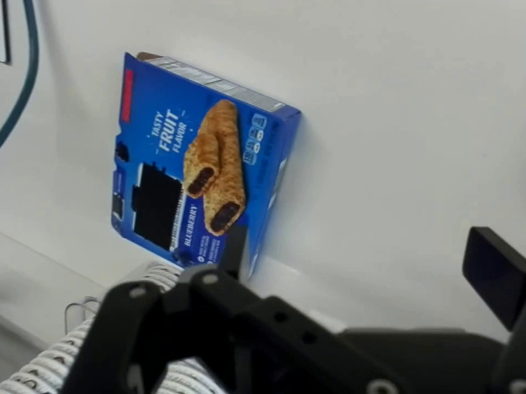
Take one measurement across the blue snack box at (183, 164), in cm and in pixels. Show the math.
Physical span ≈ 16.3 cm
Opposite edges: (115, 143), (276, 193)
Span in pixels = √((276 − 115)² + (193 − 143)²) = 169 px
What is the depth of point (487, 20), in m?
0.277
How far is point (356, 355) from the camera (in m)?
0.077
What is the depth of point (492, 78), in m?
0.289
